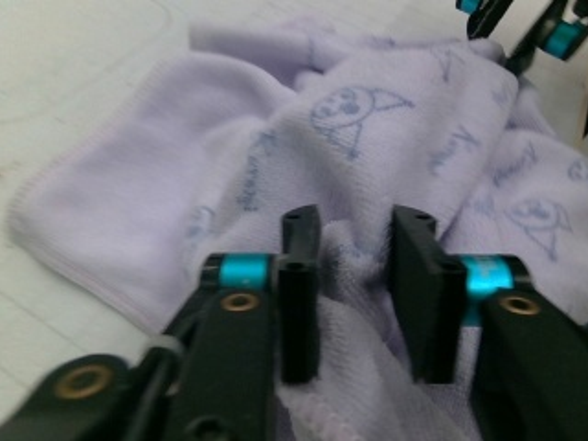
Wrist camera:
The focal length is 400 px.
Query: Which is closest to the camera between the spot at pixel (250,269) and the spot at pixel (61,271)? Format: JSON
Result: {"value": "spot at pixel (250,269)"}
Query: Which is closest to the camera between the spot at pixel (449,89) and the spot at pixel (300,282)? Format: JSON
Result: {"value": "spot at pixel (300,282)"}
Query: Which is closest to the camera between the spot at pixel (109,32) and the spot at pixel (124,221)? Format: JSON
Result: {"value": "spot at pixel (124,221)"}
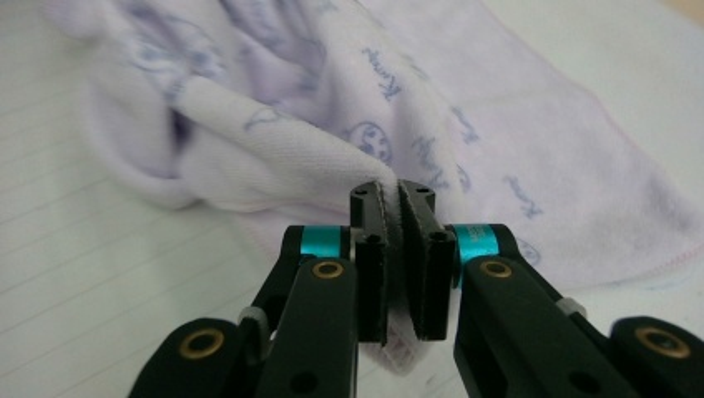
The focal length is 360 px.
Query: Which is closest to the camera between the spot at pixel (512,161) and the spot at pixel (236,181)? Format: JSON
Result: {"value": "spot at pixel (236,181)"}
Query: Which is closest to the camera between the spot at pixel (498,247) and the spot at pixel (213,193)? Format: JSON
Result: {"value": "spot at pixel (498,247)"}
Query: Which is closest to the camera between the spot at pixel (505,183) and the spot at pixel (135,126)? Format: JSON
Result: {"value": "spot at pixel (135,126)"}
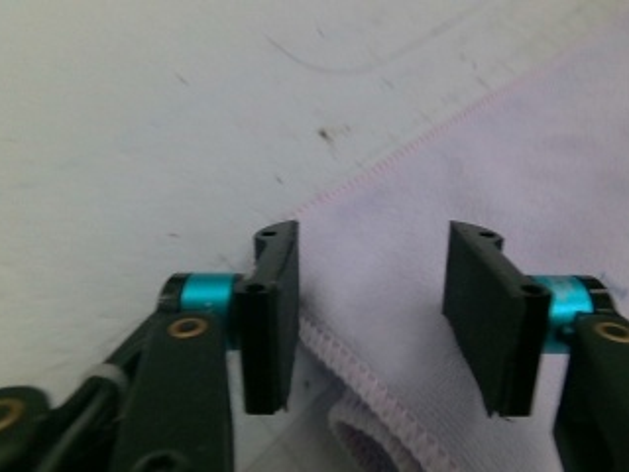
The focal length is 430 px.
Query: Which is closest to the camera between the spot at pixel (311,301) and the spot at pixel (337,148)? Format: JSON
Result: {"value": "spot at pixel (311,301)"}
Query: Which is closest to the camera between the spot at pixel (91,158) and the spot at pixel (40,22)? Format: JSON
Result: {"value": "spot at pixel (91,158)"}
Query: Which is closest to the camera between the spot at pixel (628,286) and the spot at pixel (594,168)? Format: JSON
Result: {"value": "spot at pixel (628,286)"}
